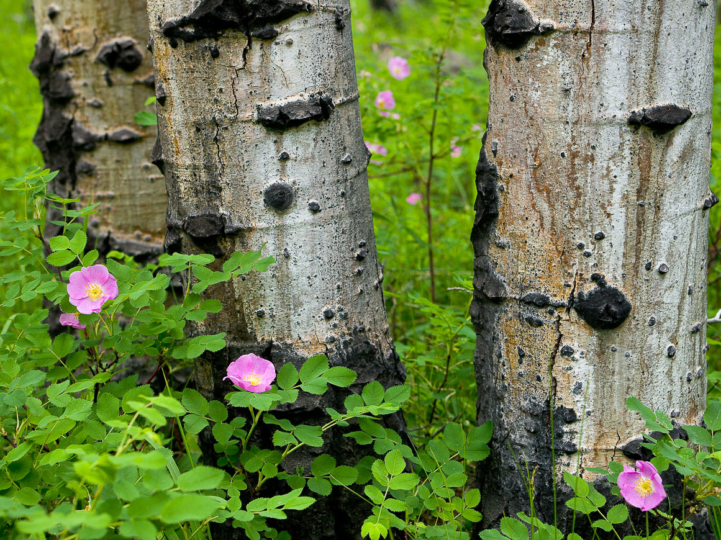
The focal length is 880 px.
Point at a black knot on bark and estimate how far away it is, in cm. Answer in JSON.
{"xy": [295, 112], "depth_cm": 87.5}
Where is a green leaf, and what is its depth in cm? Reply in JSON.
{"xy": [190, 508], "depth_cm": 66.9}
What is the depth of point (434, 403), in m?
1.177
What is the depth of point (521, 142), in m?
0.868
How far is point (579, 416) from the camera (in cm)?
89.5
